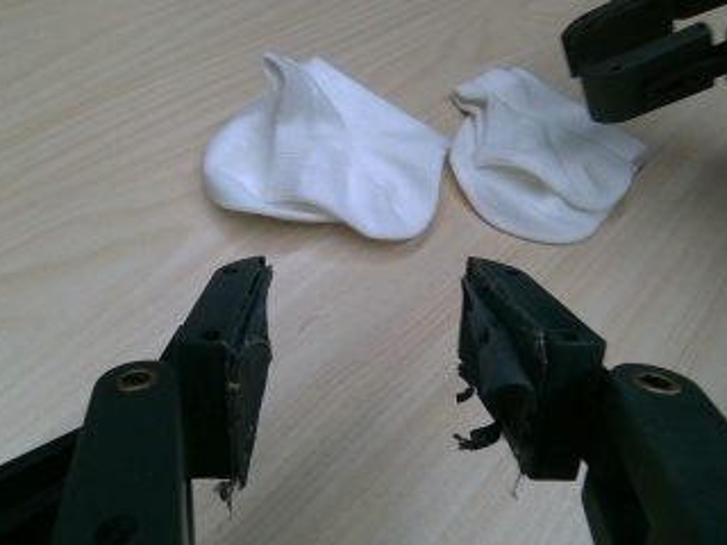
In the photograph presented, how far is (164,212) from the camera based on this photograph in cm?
18.3

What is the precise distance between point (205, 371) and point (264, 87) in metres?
0.200

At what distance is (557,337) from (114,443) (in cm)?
6.0

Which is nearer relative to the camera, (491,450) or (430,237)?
(491,450)

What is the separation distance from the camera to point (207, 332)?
0.240 feet

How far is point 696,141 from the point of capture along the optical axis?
0.932 feet

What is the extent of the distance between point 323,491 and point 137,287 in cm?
9.0

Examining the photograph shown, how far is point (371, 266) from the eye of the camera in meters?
0.188

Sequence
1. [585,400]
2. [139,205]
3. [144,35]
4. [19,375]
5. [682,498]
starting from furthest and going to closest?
[144,35] → [139,205] → [19,375] → [585,400] → [682,498]

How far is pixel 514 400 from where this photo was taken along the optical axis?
0.076 metres

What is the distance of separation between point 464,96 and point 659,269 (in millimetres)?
122

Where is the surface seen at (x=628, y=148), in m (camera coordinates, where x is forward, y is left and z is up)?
(0.257, -0.132, 0.062)

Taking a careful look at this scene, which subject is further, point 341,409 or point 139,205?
point 139,205

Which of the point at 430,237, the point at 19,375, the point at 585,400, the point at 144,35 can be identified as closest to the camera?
the point at 585,400

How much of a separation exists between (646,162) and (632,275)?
0.274ft

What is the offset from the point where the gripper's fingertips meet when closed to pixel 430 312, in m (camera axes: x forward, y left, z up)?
(0.067, -0.023, -0.007)

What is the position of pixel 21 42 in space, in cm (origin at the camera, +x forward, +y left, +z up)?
(22.3, 16.4, 11.1)

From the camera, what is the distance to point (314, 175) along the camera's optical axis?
0.612 feet

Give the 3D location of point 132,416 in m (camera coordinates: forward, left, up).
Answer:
(0.058, 0.028, -0.018)

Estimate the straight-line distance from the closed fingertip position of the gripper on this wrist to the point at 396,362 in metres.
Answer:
0.058

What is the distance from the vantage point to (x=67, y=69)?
218mm

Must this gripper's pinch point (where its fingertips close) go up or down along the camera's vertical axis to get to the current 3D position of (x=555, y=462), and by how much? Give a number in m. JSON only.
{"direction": "down", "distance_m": 0.021}

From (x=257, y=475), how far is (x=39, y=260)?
10.4 cm

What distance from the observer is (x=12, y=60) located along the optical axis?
21.5 centimetres

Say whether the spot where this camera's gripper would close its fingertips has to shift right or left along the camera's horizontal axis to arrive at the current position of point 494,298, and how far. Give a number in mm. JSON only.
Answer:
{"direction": "right", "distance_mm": 23}

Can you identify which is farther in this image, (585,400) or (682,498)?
(585,400)

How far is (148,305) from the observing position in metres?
0.159
